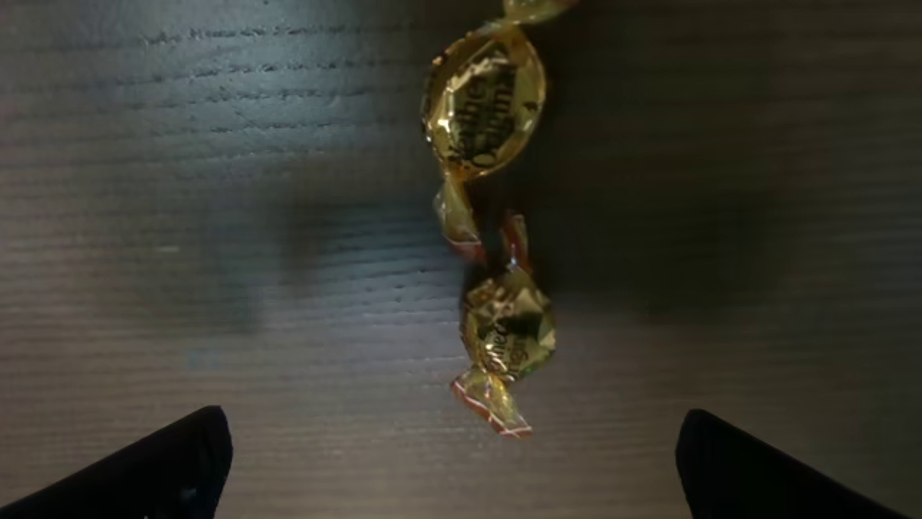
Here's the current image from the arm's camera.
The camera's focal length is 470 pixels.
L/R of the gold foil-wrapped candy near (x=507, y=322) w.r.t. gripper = Right
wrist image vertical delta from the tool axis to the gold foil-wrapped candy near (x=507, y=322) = Up 1.3 cm
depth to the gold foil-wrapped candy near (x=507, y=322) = 10.4 cm
